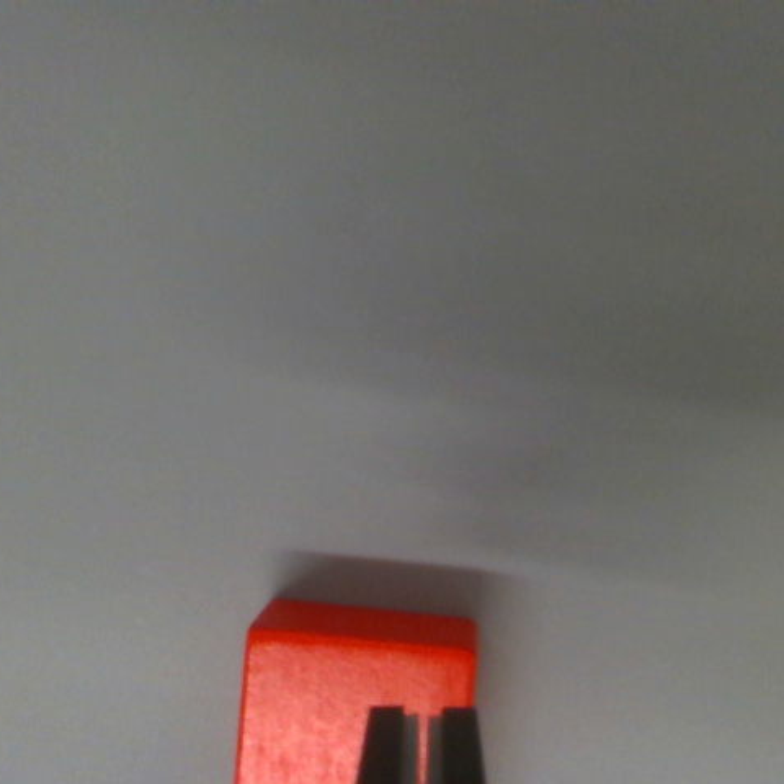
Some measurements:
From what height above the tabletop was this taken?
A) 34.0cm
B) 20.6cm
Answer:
B) 20.6cm
